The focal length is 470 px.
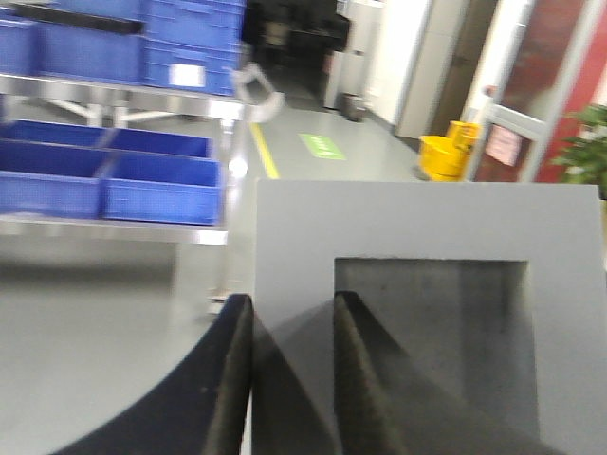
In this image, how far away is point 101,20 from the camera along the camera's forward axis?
150.6 centimetres

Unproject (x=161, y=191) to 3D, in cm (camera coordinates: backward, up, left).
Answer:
(-172.9, 5.2, 47.8)

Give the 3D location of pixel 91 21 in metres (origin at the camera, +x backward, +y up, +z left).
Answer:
(-1.505, 0.589, 0.636)

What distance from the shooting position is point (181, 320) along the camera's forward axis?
185.1 cm

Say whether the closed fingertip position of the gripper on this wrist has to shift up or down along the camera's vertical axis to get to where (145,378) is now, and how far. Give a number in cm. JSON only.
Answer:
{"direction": "down", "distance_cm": 54.0}

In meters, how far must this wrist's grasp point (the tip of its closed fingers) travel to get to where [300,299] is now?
0.009

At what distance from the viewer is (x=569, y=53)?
274.1cm

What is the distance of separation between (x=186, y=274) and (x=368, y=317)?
7.021 feet

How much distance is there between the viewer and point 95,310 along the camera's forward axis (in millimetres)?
1835

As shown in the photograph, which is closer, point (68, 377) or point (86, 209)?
point (68, 377)

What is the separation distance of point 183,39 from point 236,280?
1.086 meters

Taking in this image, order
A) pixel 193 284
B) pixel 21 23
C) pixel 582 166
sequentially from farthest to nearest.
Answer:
1. pixel 582 166
2. pixel 193 284
3. pixel 21 23

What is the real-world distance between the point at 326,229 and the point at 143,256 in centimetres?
225.8

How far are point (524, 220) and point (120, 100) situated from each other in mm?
1509

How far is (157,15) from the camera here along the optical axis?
152.9 centimetres

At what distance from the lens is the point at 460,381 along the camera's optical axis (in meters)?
0.131

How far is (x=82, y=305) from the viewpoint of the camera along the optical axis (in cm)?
184.8

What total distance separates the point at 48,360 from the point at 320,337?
172.6cm

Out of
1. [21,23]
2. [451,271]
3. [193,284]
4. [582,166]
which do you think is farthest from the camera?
[582,166]

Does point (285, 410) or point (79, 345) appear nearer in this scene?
point (285, 410)

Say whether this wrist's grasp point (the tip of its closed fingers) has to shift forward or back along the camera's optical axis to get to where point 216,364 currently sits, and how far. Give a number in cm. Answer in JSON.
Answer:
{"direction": "back", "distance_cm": 3.8}

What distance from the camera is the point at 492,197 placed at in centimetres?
12.8

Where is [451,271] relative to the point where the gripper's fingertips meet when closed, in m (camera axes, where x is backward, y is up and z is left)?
(-0.015, 0.011, -0.046)

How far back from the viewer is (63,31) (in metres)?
1.523

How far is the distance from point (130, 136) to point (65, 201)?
61.8cm

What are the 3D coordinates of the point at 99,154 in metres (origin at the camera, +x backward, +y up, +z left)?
(-1.919, 0.208, 0.783)
